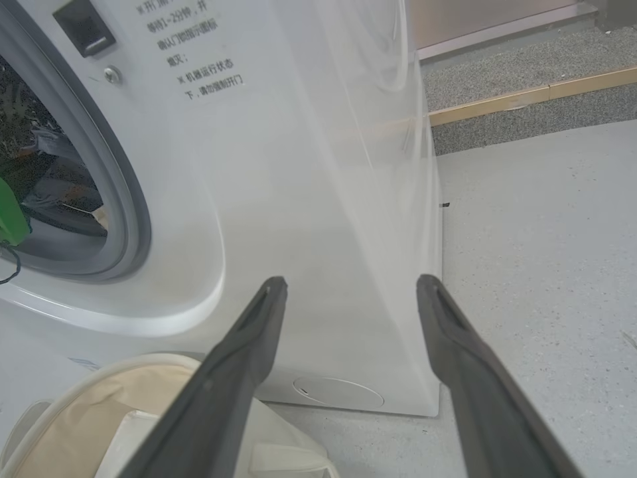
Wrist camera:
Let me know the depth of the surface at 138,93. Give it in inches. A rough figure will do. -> approx. 7 inches
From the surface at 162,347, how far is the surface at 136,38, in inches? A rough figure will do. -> approx. 14 inches
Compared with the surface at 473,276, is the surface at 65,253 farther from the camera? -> no
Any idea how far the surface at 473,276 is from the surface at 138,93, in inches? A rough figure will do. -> approx. 21 inches
